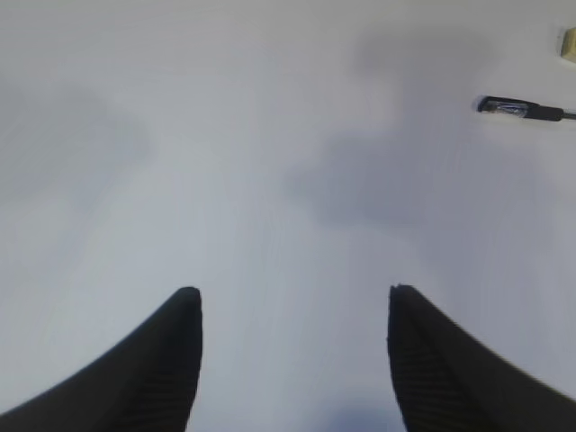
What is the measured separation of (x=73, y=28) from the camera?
11.74 inches

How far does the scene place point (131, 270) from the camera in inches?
11.57

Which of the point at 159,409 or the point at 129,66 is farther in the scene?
the point at 129,66

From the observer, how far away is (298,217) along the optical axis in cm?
31.4

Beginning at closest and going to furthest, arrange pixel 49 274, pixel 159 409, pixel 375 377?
1. pixel 159 409
2. pixel 49 274
3. pixel 375 377

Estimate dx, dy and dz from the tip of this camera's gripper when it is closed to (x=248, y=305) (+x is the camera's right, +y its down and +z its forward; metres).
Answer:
(-0.029, 0.040, 0.184)

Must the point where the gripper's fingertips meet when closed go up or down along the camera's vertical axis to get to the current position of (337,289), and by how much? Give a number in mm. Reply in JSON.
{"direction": "down", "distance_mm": 31}

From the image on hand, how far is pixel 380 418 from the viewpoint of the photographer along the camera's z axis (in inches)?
12.35

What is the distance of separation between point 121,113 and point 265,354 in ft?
0.622

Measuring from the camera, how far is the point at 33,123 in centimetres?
29.0

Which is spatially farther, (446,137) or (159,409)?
(446,137)

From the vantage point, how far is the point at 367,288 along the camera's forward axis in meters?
0.318

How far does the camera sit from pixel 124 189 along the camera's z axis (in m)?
0.296

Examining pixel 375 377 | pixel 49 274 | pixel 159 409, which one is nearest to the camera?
pixel 159 409

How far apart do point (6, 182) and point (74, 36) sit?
0.346 feet

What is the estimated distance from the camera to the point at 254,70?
316 mm

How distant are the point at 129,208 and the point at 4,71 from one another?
118 mm

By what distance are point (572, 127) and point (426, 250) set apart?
0.518 ft

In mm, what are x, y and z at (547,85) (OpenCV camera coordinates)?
(204, -91, 352)

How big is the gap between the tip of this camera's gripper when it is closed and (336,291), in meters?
0.199

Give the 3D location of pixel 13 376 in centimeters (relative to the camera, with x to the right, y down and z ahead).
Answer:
(-17.2, 11.0, 27.8)

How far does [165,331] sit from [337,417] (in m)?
0.256

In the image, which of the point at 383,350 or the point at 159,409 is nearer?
the point at 159,409

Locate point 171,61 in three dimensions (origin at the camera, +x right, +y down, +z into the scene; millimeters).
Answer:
(-80, -96, 307)

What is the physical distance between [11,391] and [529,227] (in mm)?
376

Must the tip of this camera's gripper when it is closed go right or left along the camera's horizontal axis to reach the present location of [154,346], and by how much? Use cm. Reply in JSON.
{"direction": "left", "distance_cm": 2.8}

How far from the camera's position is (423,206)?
0.329 meters
